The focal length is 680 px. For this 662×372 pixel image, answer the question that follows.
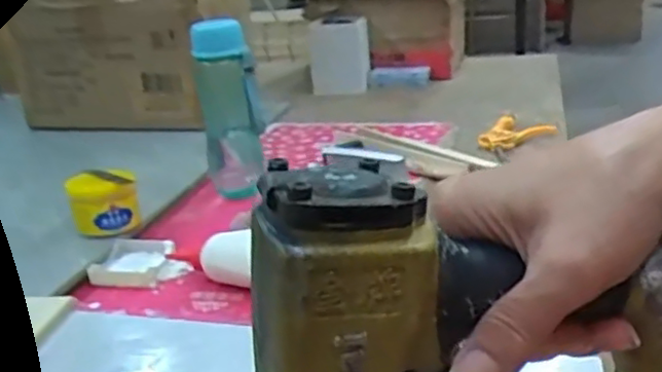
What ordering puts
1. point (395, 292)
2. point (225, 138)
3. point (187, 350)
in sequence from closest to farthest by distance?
point (395, 292) < point (187, 350) < point (225, 138)

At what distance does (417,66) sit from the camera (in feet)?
4.92

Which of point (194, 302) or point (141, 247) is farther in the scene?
point (141, 247)

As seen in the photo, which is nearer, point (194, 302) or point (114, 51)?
point (194, 302)

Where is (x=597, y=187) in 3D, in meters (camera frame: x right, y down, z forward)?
(0.096, 0.001, 0.244)

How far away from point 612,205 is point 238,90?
697 mm

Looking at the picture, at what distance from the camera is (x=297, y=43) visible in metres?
2.66

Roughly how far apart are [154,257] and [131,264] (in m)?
0.03

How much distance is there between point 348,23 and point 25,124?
26.50 inches

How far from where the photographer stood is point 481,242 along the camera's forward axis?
0.875ft

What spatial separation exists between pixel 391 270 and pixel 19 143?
43.41 inches

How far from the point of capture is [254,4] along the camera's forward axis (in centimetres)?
228.8

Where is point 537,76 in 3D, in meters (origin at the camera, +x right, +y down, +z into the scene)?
(0.448, -0.238, 1.471)

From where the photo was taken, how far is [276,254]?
219mm

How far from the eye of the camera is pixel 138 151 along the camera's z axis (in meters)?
1.11

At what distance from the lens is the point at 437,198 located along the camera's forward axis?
0.889 ft

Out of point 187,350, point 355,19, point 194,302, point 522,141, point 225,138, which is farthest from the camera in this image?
point 355,19

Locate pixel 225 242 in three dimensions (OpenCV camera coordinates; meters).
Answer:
(-0.110, 0.058, 0.706)

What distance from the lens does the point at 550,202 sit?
0.823ft

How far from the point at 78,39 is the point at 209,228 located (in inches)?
20.57

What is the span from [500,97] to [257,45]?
1357mm

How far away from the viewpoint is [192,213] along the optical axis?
0.90 metres

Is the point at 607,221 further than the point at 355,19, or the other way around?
the point at 355,19
